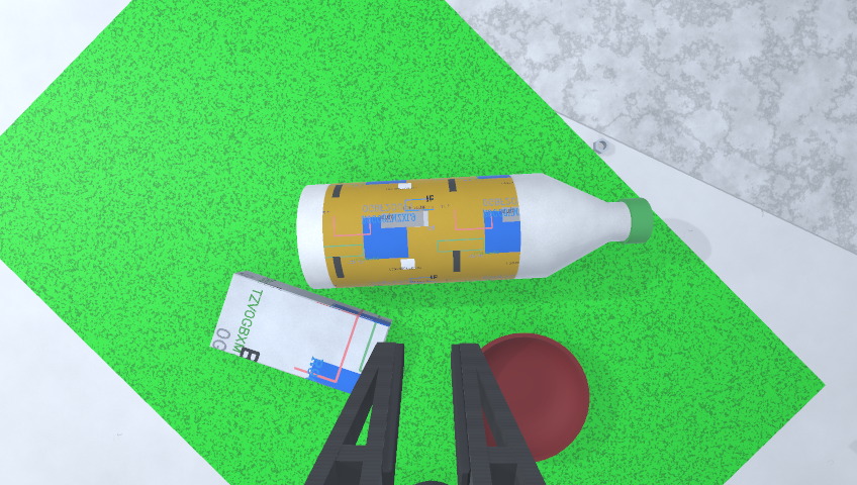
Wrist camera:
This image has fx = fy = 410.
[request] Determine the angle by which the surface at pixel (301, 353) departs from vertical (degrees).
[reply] 90°
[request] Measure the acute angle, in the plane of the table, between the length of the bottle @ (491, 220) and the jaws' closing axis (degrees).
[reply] 4°
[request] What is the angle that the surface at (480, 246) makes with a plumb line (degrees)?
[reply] 72°
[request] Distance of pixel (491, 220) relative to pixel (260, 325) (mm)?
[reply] 176 millimetres
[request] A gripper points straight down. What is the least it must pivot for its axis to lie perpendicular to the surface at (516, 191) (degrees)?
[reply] 38°
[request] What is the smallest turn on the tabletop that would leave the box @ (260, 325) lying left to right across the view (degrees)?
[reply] 19°
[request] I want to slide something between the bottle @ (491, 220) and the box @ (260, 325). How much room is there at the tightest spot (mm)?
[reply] 13 millimetres
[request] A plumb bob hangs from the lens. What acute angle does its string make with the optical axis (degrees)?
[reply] 1°
